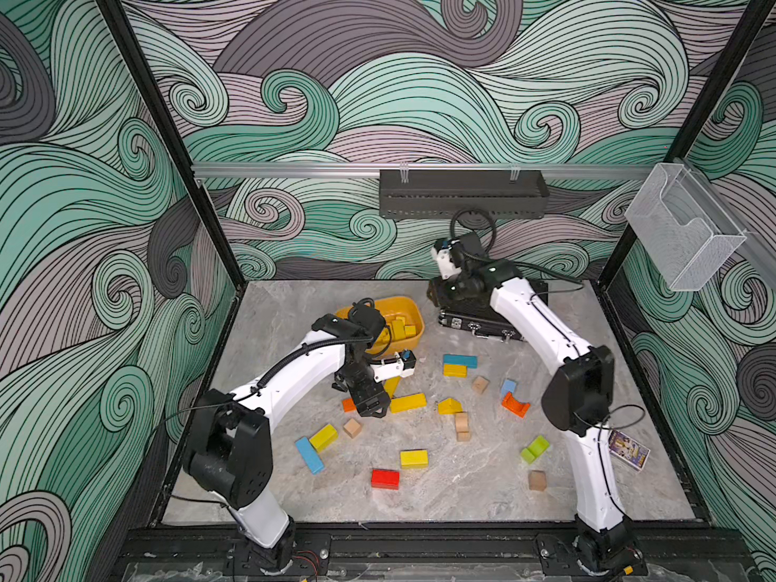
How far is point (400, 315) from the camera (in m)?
1.126
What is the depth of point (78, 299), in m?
0.661
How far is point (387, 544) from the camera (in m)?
0.773
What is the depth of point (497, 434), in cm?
91.2
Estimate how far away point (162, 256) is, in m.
0.891
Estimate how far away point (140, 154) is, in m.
0.820
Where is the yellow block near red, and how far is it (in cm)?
(412, 459), 85.5 cm
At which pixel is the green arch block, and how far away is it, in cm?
(539, 445), 86.9 cm
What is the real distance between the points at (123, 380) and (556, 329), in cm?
82.4
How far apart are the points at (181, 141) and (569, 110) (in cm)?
91.1
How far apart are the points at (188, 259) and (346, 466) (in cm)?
66.2
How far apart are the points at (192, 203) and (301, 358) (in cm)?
72.4
